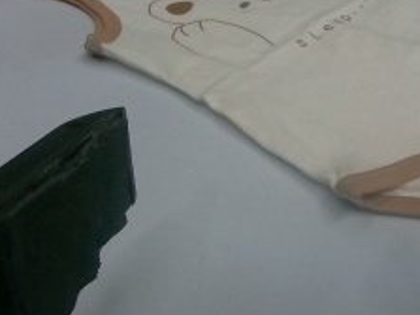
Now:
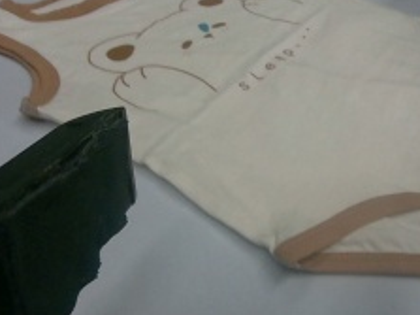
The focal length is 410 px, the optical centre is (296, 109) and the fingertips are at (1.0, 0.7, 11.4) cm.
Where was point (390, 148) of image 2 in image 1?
out of view
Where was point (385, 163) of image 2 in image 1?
out of view
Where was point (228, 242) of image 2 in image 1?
[288, 176]
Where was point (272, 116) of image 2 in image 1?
[330, 70]
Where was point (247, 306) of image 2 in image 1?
[307, 236]
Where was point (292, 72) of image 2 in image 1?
[350, 35]
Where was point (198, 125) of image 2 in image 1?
[256, 72]
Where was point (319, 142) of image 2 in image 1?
[379, 96]
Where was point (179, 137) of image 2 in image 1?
[237, 81]
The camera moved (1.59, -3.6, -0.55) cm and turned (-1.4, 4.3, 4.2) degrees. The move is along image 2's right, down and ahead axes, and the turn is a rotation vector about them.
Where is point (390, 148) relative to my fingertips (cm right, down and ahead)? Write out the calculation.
Same point in image 1: out of view, so can't triangulate
Depth ≈ 24.7 cm
Right of the camera = (x - centre x) · depth / focal length = (390 - 296) · 24.7 / 410 = 5.7 cm
Down from the camera = (y - centre y) · depth / focal length = (148 - 109) · 24.7 / 410 = 2.3 cm
Offset = (right, down, depth) - fingertips = (5.7, 2.3, 24.7) - (1.0, 0.7, 11.4) = (4.7, 1.6, 13.3) cm
If I closed now, would that point be between the fingertips? no
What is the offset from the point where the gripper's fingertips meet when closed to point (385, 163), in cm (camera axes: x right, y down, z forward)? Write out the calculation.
Same point in image 1: out of view, so can't triangulate
Depth ≈ 23.6 cm
Right of the camera = (x - centre x) · depth / focal length = (385 - 296) · 23.6 / 410 = 5.1 cm
Down from the camera = (y - centre y) · depth / focal length = (163 - 109) · 23.6 / 410 = 3.1 cm
Offset = (right, down, depth) - fingertips = (5.1, 3.1, 23.6) - (1.0, 0.7, 11.4) = (4.1, 2.4, 12.2) cm
If I closed now, would that point be between the fingertips? no
